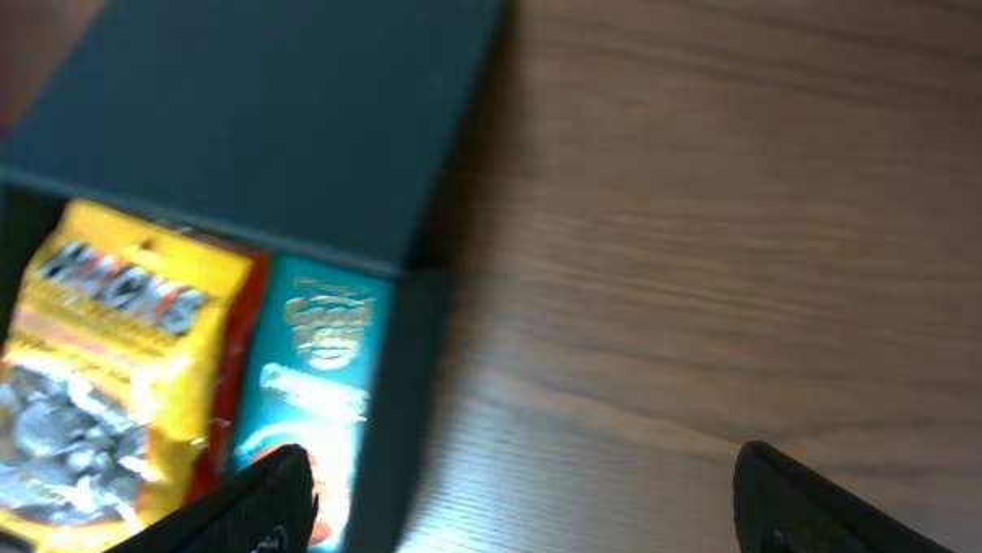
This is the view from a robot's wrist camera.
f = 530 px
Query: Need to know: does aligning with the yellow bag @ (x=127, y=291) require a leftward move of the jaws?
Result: yes
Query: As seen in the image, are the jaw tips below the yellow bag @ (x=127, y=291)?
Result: yes
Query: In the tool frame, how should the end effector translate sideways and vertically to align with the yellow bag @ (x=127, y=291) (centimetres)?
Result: left by 18.1 cm, then down by 3.1 cm
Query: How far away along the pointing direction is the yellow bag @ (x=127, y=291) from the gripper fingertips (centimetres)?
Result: ~14.8 cm
